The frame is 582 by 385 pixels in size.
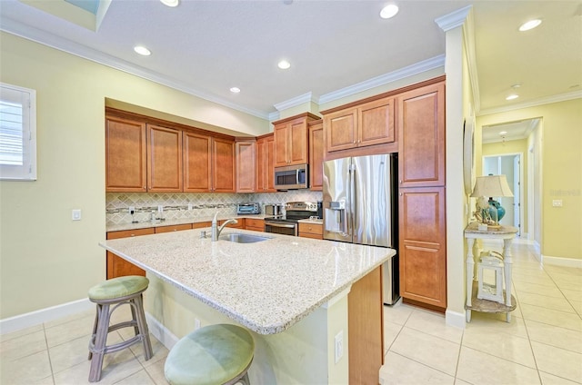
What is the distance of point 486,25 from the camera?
2377 millimetres

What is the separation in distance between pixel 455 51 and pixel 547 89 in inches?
115

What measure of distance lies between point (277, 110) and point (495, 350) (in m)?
4.43

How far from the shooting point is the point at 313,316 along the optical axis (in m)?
1.03

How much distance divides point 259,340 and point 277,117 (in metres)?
4.32

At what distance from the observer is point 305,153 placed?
154 inches

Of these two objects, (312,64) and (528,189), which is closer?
(312,64)

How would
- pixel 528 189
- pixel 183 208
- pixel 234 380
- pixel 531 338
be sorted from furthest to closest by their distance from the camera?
pixel 528 189 > pixel 183 208 > pixel 531 338 > pixel 234 380

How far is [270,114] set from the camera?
4945 mm

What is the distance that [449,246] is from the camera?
7.61 feet

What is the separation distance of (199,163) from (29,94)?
6.89 feet

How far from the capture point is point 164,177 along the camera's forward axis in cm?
366

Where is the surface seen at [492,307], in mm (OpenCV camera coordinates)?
(1944, 1110, 2297)

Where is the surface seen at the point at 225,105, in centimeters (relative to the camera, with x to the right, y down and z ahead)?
(-115, -154, 422)

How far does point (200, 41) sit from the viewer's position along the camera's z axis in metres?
2.62

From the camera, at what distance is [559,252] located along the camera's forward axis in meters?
4.15

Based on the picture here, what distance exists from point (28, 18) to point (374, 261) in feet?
12.2

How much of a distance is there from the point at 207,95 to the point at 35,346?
356cm

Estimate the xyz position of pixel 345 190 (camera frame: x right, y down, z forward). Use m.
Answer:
(0.69, -0.03, 3.03)

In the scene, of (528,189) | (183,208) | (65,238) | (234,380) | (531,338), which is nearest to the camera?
(234,380)

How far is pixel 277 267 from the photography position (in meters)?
1.30

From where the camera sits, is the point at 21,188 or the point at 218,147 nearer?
the point at 21,188

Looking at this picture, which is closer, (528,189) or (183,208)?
(183,208)
